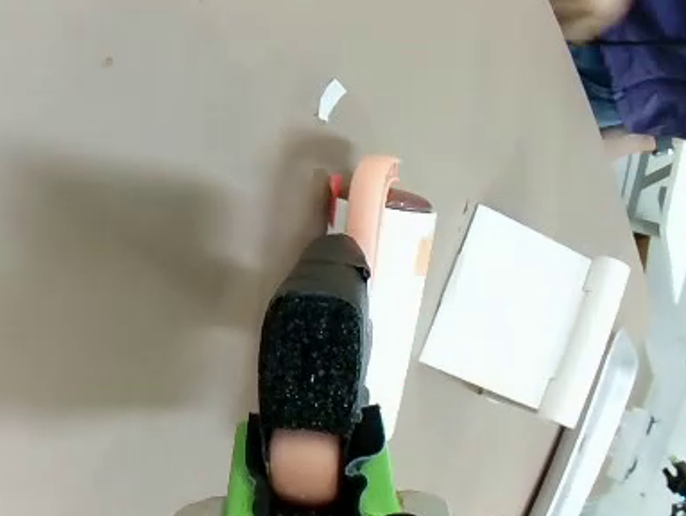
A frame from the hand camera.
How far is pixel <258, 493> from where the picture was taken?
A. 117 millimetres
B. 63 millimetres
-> A. 117 millimetres
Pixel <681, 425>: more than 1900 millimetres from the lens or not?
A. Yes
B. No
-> A. Yes
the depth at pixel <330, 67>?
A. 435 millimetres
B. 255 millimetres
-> B. 255 millimetres
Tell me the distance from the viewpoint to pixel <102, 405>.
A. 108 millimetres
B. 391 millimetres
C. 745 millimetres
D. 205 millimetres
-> D. 205 millimetres
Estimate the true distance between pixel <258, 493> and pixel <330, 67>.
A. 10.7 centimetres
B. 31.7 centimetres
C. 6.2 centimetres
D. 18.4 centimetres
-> D. 18.4 centimetres
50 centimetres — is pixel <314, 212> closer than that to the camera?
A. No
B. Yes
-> B. Yes
